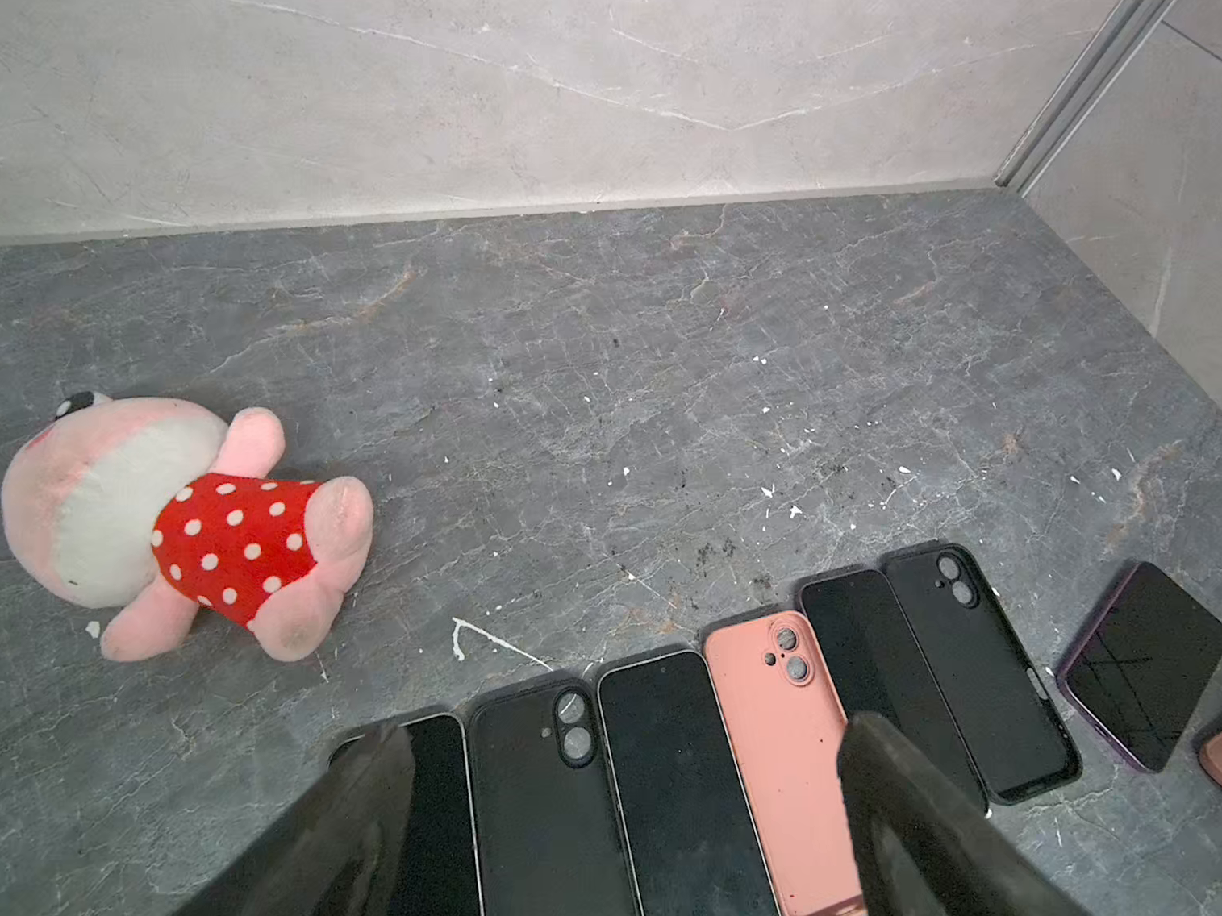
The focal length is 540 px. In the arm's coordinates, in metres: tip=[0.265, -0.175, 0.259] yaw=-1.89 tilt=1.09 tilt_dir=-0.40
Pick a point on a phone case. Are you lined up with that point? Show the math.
Phone case: at (561, 907)
Where the gripper would land if it went straight down: (566, 828)
Error right in the image ≈ 0.000 m
Error up in the image ≈ -0.032 m
Image right, in the arm's axes = (cos(yaw), sin(yaw)) = (cos(-1.89), sin(-1.89)) = (-0.314, -0.949)
Image up, in the arm's axes = (-sin(yaw), cos(yaw)) = (0.949, -0.314)
Move = error right · image right + error up · image up = 0.000 · (-0.314, -0.949) + (-0.032) · (0.949, -0.314) = (-0.030, 0.010) m
Goal = tip + move = (0.265, -0.175) + (-0.030, 0.010) = (0.235, -0.165) m
Length of the move = √((-0.030)² + 0.010²) = 0.032 m
Lined up (within 0.02 m)? 0.032 ≥ 0.02, so no
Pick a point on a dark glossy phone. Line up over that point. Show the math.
Dark glossy phone: at (702, 880)
Where the gripper would land if it went straight down: (566, 828)
Error right in the image ≈ 0.074 m
Error up in the image ≈ -0.022 m
Image right, in the arm's axes = (cos(yaw), sin(yaw)) = (cos(-1.89), sin(-1.89)) = (-0.314, -0.949)
Image up, in the arm's axes = (-sin(yaw), cos(yaw)) = (0.949, -0.314)
Move = error right · image right + error up · image up = 0.074 · (-0.314, -0.949) + (-0.022) · (0.949, -0.314) = (-0.044, -0.063) m
Goal = tip + move = (0.265, -0.175) + (-0.044, -0.063) = (0.221, -0.238) m
Length of the move = √((-0.044)² + (-0.063)²) = 0.077 m
Lined up before the move (within 0.02 m)? 0.077 ≥ 0.02, so no
